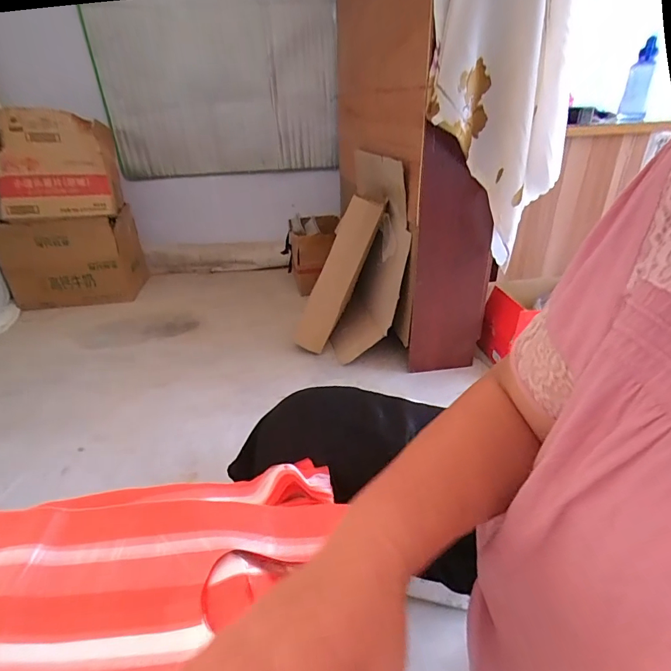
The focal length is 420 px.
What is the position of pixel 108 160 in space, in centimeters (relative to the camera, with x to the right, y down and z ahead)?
(-104.5, -80.3, 191.5)

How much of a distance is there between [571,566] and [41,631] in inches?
14.89

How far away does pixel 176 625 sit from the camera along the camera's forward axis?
0.31 meters

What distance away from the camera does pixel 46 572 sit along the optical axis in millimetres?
342

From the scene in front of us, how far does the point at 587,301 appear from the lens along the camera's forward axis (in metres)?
0.28

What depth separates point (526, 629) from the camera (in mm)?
314

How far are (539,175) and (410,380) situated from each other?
2.407 feet

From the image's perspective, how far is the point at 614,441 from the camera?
235 mm

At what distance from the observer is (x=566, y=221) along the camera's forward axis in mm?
1481

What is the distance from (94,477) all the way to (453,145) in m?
1.30

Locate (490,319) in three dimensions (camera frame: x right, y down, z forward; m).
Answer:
(0.564, -0.058, 1.539)

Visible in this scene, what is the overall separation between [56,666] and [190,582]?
97mm

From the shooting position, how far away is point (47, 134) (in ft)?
5.81

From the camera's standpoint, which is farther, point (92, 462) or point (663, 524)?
point (92, 462)

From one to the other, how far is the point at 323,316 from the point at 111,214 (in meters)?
1.14

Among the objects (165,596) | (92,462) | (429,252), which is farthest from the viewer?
(429,252)

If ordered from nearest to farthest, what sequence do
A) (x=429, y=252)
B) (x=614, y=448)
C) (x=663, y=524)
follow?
(x=663, y=524) → (x=614, y=448) → (x=429, y=252)

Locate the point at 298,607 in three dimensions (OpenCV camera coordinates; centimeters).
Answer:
(-2.1, 15.2, 23.1)

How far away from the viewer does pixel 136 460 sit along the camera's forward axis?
1.14m

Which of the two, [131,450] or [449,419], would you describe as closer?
[449,419]

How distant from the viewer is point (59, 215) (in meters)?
1.91

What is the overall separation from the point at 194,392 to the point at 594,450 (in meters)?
1.28

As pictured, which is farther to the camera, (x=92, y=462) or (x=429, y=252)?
(x=429, y=252)
